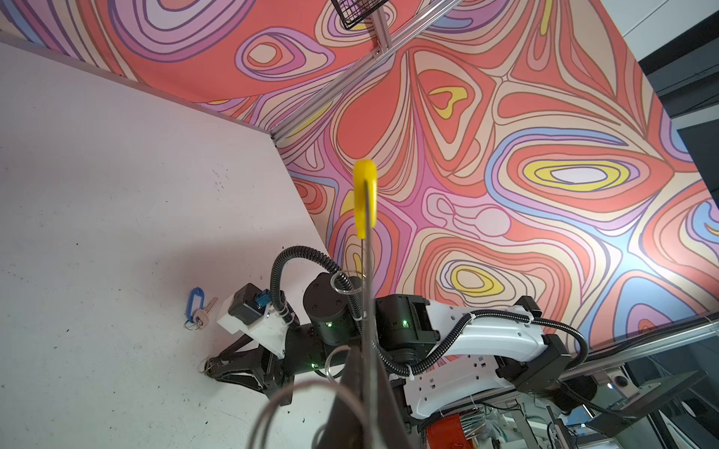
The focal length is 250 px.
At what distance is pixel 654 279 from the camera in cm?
65.7

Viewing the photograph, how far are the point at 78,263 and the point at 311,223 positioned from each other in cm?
54.6

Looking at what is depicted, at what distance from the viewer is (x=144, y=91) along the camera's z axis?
47.1 cm

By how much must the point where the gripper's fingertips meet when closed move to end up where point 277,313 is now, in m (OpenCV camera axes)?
(-0.102, 0.056, 0.215)

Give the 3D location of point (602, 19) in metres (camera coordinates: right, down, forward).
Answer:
(0.606, -0.472, 0.630)

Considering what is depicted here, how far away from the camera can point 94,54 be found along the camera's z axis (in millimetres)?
409

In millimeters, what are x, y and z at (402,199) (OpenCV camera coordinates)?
(131, -63, 804)

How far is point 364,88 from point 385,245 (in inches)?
18.88

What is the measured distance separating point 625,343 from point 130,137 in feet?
3.944

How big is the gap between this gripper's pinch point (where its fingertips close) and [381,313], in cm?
25.4

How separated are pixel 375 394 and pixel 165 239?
0.427 metres

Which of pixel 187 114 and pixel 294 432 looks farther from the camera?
pixel 187 114

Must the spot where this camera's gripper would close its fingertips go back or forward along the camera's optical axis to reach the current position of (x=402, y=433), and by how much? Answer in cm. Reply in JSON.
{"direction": "back", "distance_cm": 3.4}

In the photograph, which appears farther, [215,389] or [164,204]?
[164,204]

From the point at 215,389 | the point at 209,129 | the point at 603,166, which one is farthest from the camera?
the point at 603,166

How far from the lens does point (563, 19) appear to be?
2.146 ft

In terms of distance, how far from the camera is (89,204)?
0.314 m

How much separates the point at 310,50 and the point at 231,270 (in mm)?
546

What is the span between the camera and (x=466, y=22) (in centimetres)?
71.7

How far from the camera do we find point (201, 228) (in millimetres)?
439

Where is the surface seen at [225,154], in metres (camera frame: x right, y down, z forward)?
(-0.315, -0.143, 0.583)

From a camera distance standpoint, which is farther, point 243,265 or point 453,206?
point 453,206

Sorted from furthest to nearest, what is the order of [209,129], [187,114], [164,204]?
[209,129] → [187,114] → [164,204]

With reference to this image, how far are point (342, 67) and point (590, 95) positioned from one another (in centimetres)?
67.6

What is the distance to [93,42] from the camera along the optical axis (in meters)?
0.395

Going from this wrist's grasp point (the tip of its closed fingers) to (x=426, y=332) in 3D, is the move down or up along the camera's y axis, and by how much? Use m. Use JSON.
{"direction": "down", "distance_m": 0.083}

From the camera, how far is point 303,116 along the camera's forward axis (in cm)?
85.6
